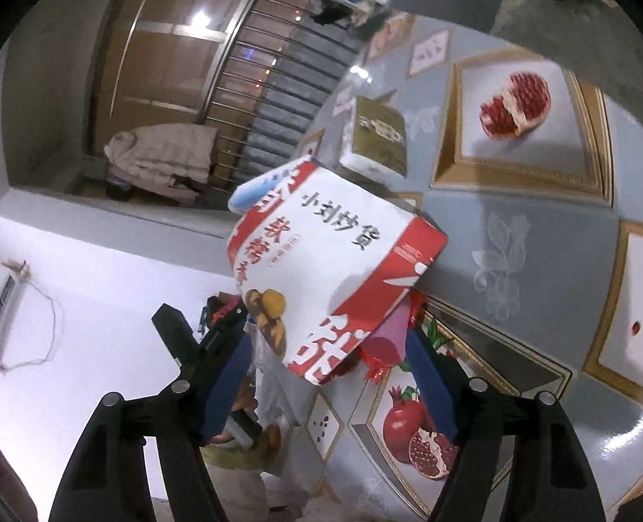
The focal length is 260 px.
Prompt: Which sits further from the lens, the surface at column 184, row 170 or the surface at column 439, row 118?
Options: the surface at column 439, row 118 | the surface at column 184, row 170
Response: the surface at column 184, row 170

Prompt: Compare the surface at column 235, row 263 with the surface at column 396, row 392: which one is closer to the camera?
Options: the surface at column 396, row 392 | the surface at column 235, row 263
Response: the surface at column 396, row 392

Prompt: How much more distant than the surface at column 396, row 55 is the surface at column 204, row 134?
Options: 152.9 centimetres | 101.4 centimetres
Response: 152.9 centimetres

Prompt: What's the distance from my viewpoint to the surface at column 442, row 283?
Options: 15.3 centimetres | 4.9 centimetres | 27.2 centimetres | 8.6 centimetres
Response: 15.3 centimetres

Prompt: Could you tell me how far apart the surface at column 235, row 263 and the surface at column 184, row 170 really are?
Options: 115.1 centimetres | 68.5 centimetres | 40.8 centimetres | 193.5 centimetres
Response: 193.5 centimetres

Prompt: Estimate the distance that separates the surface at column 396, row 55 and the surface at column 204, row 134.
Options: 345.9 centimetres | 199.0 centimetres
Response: 199.0 centimetres

